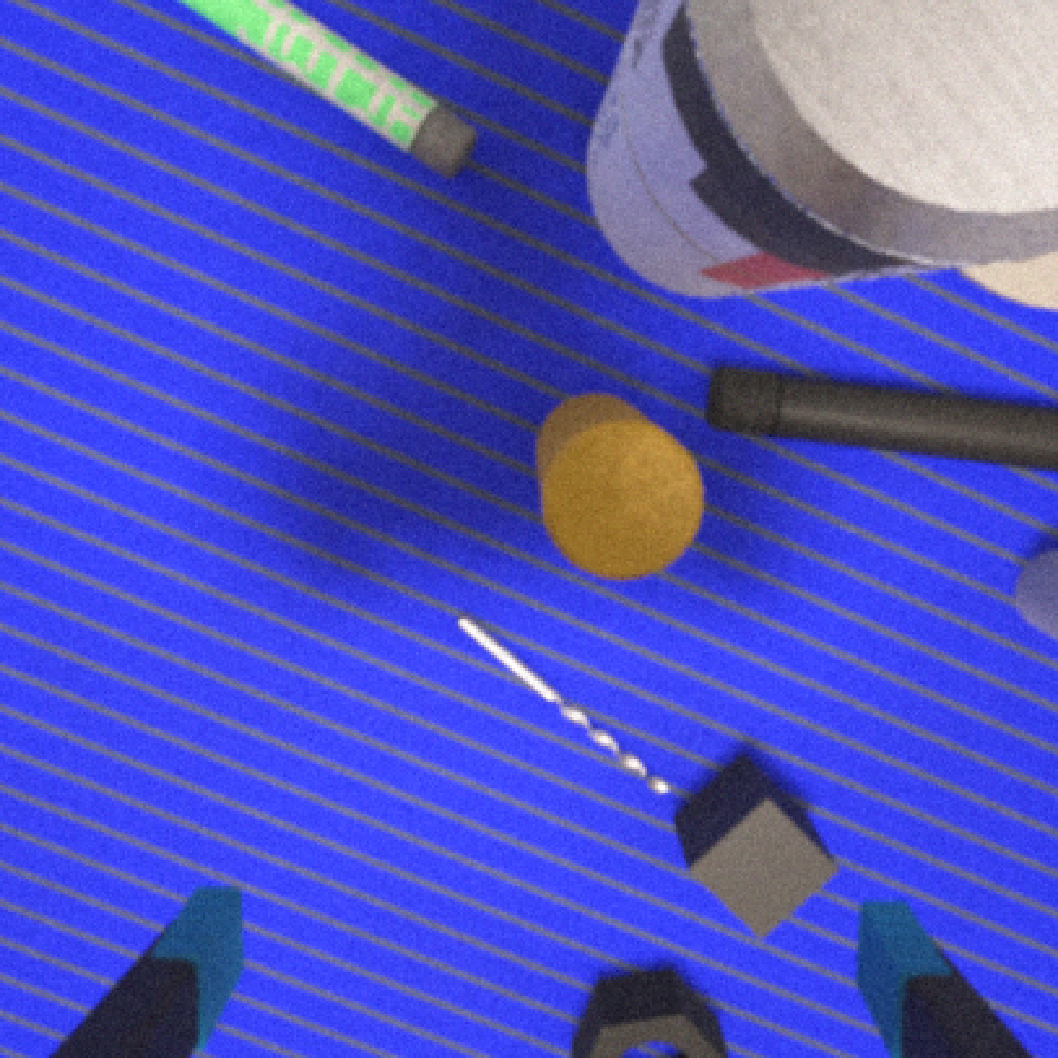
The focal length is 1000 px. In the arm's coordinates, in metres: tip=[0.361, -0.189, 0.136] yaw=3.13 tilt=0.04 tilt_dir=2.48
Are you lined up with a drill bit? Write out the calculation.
Drill bit: pixel (552, 695)
Going straight down, the gripper lands at: (537, 669)
Offset right in the image ≈ 0.004 m
Offset up in the image ≈ -0.005 m
Image right, in the arm's axes = (cos(yaw), sin(yaw)) = (cos(3.13), sin(3.13)) = (-1.000, 0.012)
Image up, in the arm's axes = (-sin(yaw), cos(yaw)) = (-0.012, -1.000)
Move = offset right × image right + offset up × image up = 0.004 × (-1.000, 0.012) + (-0.005) × (-0.012, -1.000) = (-0.004, 0.005) m
Goal = tip + move = (0.361, -0.189) + (-0.004, 0.005) = (0.357, -0.184) m
Distance to move = √((-0.004)² + 0.005²) = 0.006 m
Lined up (within 0.02 m)? 0.006 < 0.02, so yes
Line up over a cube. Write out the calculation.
Cube: pixel (752, 846)
Going straight down, the gripper lands at: (537, 669)
Offset right in the image ≈ 0.046 m
Offset up in the image ≈ -0.030 m
Image right, in the arm's axes = (cos(yaw), sin(yaw)) = (cos(3.13), sin(3.13)) = (-1.000, 0.012)
Image up, in the arm's axes = (-sin(yaw), cos(yaw)) = (-0.012, -1.000)
Move = offset right × image right + offset up × image up = 0.046 × (-1.000, 0.012) + (-0.030) × (-0.012, -1.000) = (-0.046, 0.031) m
Goal = tip + move = (0.361, -0.189) + (-0.046, 0.031) = (0.315, -0.158) m
Distance to move = √((-0.046)² + 0.031²) = 0.055 m
Lined up before moving (within 0.02 m)? 0.055 ≥ 0.02, so no
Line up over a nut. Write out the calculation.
Nut: pixel (638, 1020)
Going straight down, the gripper lands at: (537, 669)
Offset right in the image ≈ 0.024 m
Offset up in the image ≈ -0.077 m
Image right, in the arm's axes = (cos(yaw), sin(yaw)) = (cos(3.13), sin(3.13)) = (-1.000, 0.012)
Image up, in the arm's axes = (-sin(yaw), cos(yaw)) = (-0.012, -1.000)
Move = offset right × image right + offset up × image up = 0.024 × (-1.000, 0.012) + (-0.077) × (-0.012, -1.000) = (-0.023, 0.077) m
Goal = tip + move = (0.361, -0.189) + (-0.023, 0.077) = (0.338, -0.112) m
Distance to move = √((-0.023)² + 0.077²) = 0.080 m
Lined up before moving (within 0.02 m)? 0.080 ≥ 0.02, so no
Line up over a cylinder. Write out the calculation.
Cylinder: pixel (614, 487)
Going straight down, the gripper lands at: (537, 669)
Offset right in the image ≈ 0.010 m
Offset up in the image ≈ 0.054 m
Image right, in the arm's axes = (cos(yaw), sin(yaw)) = (cos(3.13), sin(3.13)) = (-1.000, 0.012)
Image up, in the arm's axes = (-sin(yaw), cos(yaw)) = (-0.012, -1.000)
Move = offset right × image right + offset up × image up = 0.010 × (-1.000, 0.012) + 0.054 × (-0.012, -1.000) = (-0.011, -0.054) m
Goal = tip + move = (0.361, -0.189) + (-0.011, -0.054) = (0.350, -0.243) m
Distance to move = √((-0.011)² + (-0.054)²) = 0.055 m
Lined up before moving (within 0.02 m)? 0.055 ≥ 0.02, so no
